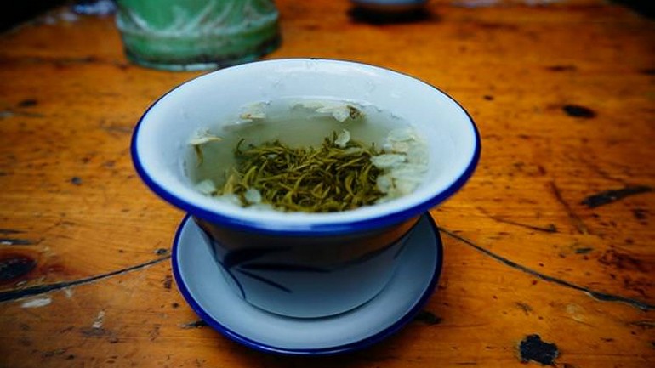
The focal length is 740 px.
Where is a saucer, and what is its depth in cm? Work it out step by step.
Location: (299, 329)
Endpoints: (186, 298), (431, 293)
Apparent span = √((431 - 186)² + (298 - 293)²) = 245 px
Physical span ≈ 8.1 cm
Distance from the camera = focal length × physical span / apparent span = 740 × 8.1 / 245 = 24.5 cm
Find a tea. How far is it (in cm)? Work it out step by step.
Location: (309, 156)
Endpoints: (190, 160), (426, 155)
Apparent span = √((426 - 190)² + (160 - 155)²) = 236 px
Physical span ≈ 8.7 cm
Distance from the camera = focal length × physical span / apparent span = 740 × 8.7 / 236 = 27.3 cm
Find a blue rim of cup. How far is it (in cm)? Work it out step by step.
Location: (319, 226)
Endpoints: (150, 188), (467, 180)
Apparent span = √((467 - 150)² + (188 - 180)²) = 317 px
Physical span ≈ 8.7 cm
Distance from the camera = focal length × physical span / apparent span = 740 × 8.7 / 317 = 20.3 cm
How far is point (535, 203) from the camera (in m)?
0.336
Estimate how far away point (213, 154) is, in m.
0.269
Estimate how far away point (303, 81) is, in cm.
28.6
